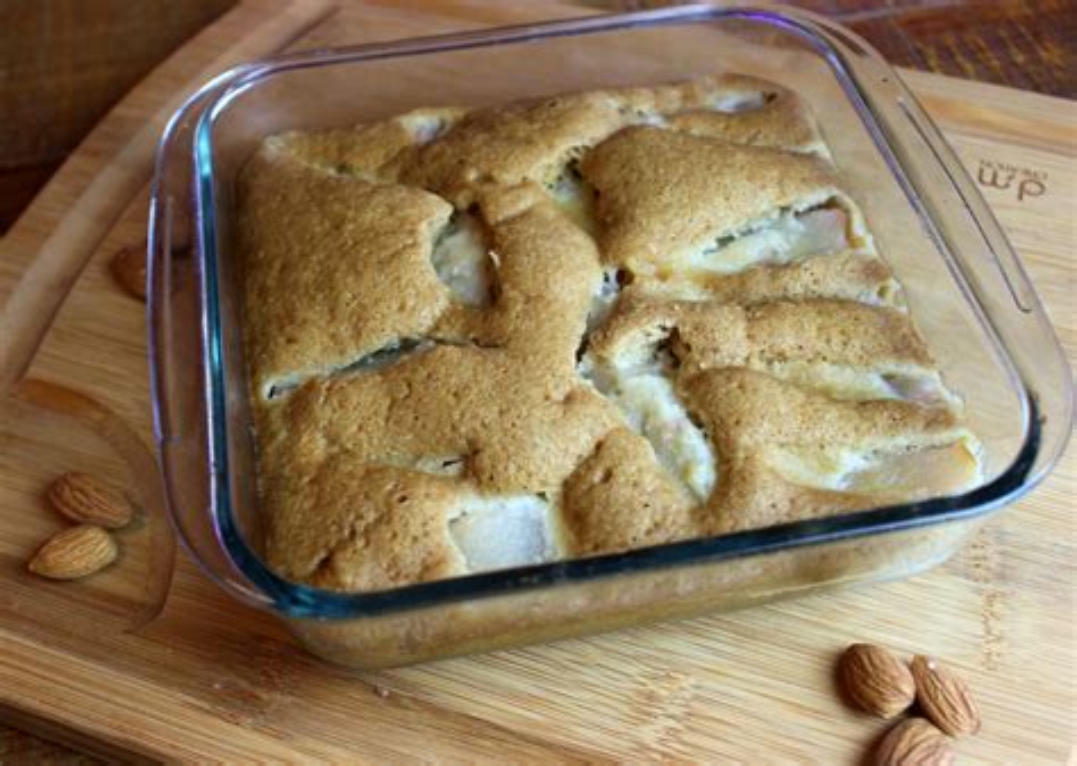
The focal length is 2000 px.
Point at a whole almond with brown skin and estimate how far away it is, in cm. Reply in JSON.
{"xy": [73, 553], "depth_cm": 54.7}
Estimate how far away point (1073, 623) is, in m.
0.538
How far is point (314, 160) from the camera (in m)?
0.606
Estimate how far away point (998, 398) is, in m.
0.543
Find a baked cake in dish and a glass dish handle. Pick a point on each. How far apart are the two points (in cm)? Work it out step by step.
Baked cake in dish: at (573, 335), depth ~ 55.1 cm
Glass dish handle: at (185, 353), depth ~ 55.7 cm
Gap in the image plane ~ 10.8 cm
Depth gap = 55.7 - 55.1 = 0.6 cm
Total distance = sqrt(gap in the image plane**2 + depth gap**2) = sqrt(10.8**2 + 0.6**2) = 10.8 cm
